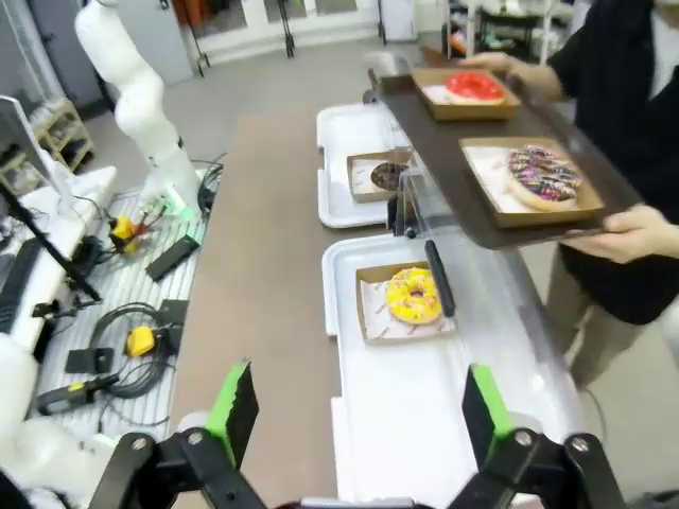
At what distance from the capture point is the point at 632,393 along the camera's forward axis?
3.785ft

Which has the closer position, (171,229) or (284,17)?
(171,229)

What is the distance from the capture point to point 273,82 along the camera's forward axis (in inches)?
127.99

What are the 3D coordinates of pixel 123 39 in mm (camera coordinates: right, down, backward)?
(-510, -528, -696)

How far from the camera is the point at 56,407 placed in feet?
2.14

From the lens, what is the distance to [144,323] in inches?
31.37

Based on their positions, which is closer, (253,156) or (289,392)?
(289,392)

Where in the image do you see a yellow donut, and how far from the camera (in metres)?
(414, 294), 0.583 metres

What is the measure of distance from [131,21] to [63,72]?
1.29 meters

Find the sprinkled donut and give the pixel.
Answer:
(543,173)

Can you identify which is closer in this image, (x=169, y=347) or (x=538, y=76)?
(x=538, y=76)

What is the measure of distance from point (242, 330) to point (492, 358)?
1.266ft

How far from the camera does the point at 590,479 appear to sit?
0.07m

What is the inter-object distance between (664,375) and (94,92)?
5825 millimetres

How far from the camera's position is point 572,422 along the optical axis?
41.2 cm

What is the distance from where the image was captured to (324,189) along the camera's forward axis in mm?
759

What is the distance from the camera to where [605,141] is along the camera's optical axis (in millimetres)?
485

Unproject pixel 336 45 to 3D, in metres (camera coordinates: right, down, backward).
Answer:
(-0.034, -2.387, -3.748)

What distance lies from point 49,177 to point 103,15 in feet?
1.72
